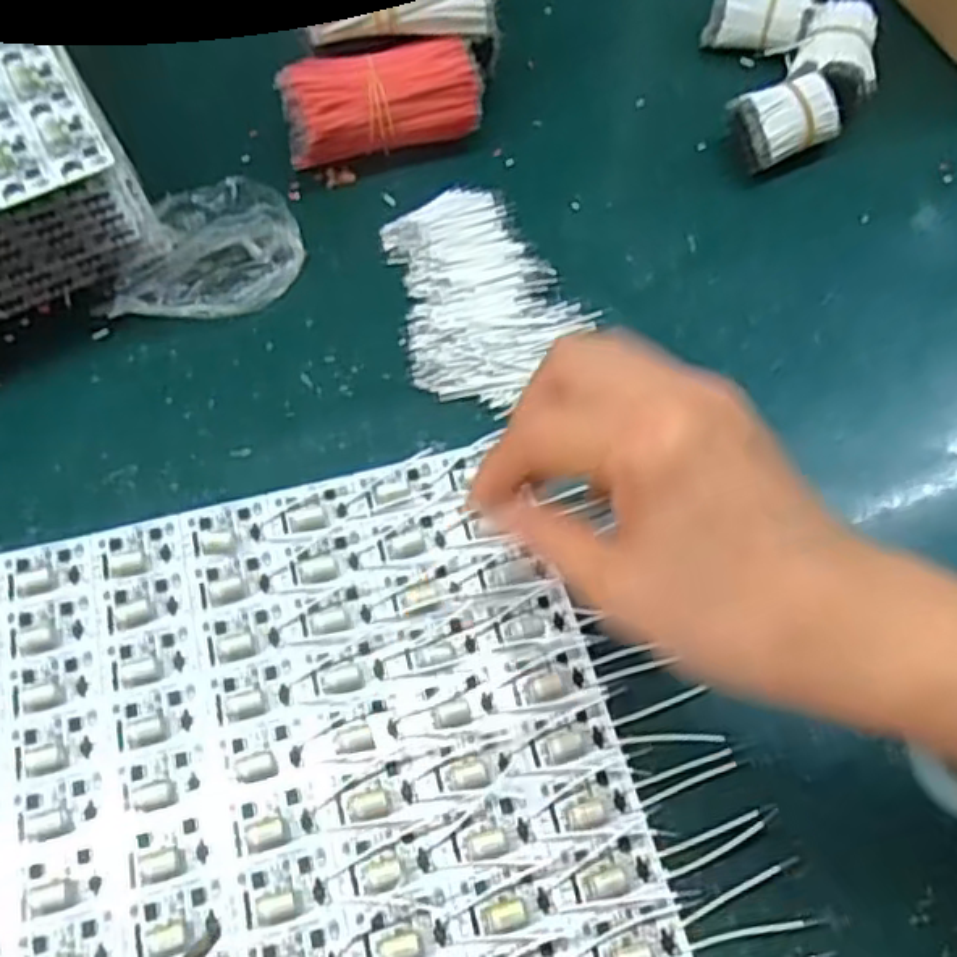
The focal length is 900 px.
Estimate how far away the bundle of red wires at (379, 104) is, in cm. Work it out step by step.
Edges: (284, 118), (482, 79)
True size ≈ 9.8 cm
Size in pixels = √((482 − 284)² + (118 − 79)²) = 202 px
Distance from the camera = focal length × true size / size in pixels = 900 × 9.8 / 202 = 43.7 cm
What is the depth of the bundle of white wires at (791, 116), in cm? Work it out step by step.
Edges: (737, 138), (837, 103)
True size ≈ 5.3 cm
Size in pixels = √((837 − 737)² + (138 − 103)²) = 106 px
Distance from the camera = focal length × true size / size in pixels = 900 × 5.3 / 106 = 45.0 cm
